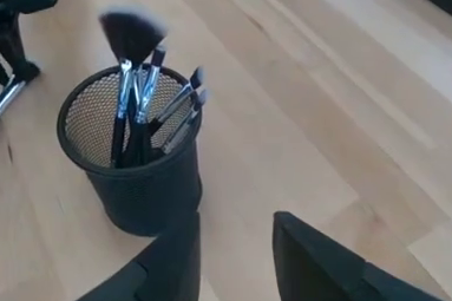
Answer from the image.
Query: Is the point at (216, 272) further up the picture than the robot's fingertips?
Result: no
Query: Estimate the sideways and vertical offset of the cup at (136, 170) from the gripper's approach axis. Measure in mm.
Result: left: 51 and down: 21
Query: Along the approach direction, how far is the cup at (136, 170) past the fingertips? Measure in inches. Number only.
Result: 4.4
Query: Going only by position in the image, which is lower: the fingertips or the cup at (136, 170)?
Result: the fingertips
